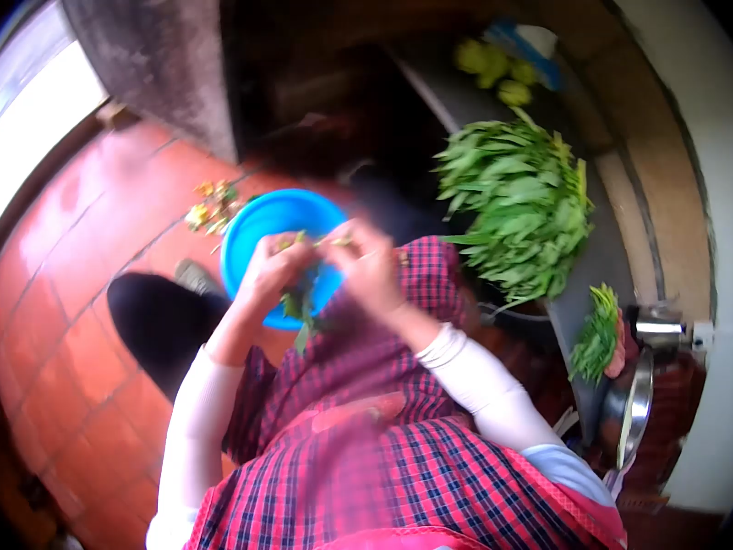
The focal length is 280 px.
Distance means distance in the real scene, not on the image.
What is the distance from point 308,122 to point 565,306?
0.854 meters

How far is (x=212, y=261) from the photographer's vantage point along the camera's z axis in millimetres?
705

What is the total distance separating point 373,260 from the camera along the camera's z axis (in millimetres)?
309

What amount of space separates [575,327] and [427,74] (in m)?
0.586

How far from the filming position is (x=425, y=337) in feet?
1.078

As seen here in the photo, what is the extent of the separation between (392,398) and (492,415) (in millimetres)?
131

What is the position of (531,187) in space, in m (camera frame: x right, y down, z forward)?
(0.224, -0.119, 0.323)

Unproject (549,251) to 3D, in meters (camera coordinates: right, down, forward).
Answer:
(0.261, -0.034, 0.340)

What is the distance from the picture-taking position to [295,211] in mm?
571

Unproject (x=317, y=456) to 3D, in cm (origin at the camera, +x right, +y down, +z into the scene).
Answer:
(-4.4, 16.5, 21.5)

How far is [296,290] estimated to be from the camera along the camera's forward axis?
0.373m

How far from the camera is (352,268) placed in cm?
31.6

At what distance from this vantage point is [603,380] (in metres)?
0.499

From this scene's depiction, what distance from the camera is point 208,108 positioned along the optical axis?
425mm

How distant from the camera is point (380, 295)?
311 mm

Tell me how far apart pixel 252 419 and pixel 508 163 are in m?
0.508

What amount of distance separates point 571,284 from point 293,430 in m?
0.534
